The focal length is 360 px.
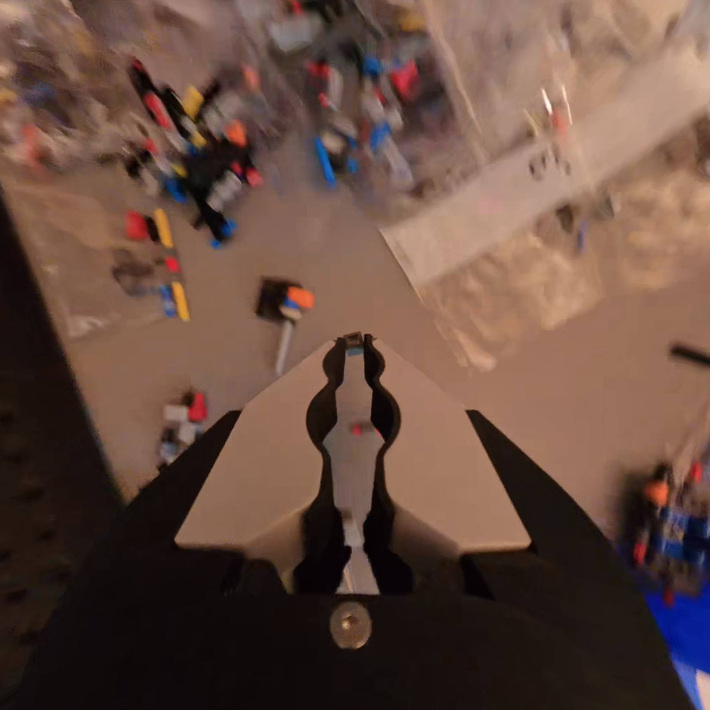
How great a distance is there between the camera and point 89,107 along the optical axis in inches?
9.24

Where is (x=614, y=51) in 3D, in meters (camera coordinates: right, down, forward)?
(0.165, -0.192, 0.241)

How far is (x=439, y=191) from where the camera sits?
239 millimetres

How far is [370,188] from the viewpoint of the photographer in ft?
0.79

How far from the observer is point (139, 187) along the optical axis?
23.6cm

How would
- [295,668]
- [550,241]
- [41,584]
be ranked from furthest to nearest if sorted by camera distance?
1. [550,241]
2. [41,584]
3. [295,668]

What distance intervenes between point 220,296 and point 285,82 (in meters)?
0.14

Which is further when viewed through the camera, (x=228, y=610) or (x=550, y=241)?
(x=550, y=241)

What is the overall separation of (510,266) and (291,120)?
0.17m

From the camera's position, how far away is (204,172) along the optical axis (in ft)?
0.58

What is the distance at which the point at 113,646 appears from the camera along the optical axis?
0.05 meters

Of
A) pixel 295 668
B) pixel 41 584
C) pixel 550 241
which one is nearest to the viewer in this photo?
pixel 295 668

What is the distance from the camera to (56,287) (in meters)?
0.22

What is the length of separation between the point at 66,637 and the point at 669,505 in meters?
0.26

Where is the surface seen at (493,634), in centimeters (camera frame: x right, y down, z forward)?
(1.9, 3.8, 4.6)

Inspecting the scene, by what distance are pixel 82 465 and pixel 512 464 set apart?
0.717 feet

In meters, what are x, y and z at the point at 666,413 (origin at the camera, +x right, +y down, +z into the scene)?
(0.193, 0.036, 0.220)

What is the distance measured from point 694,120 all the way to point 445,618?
0.32 meters

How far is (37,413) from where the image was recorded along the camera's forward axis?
7.51 inches

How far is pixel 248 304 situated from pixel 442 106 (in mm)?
182

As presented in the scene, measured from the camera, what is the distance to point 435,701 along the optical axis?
40 mm

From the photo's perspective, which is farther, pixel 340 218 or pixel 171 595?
pixel 340 218

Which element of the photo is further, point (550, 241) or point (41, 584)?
point (550, 241)
